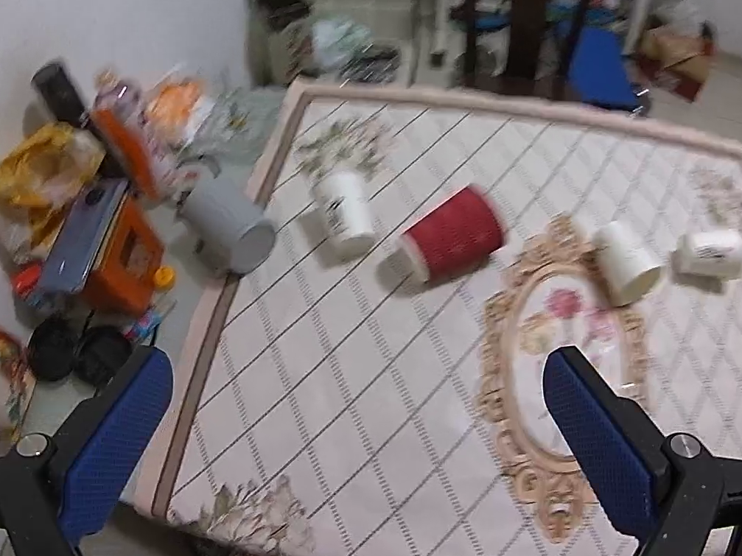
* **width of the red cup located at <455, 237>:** 0.11 metres
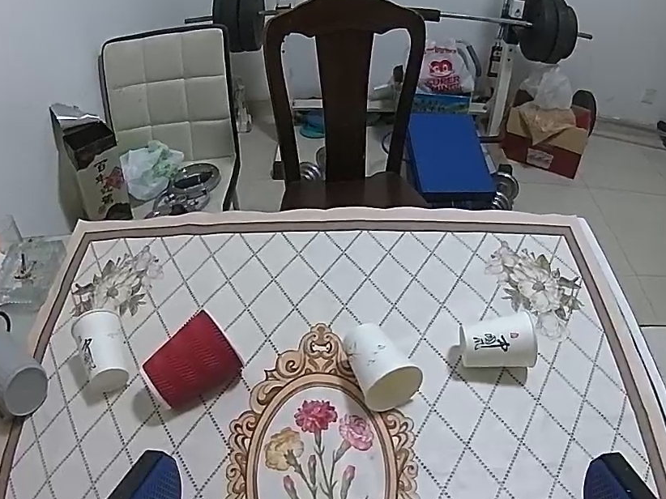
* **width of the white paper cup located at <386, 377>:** 0.06 metres
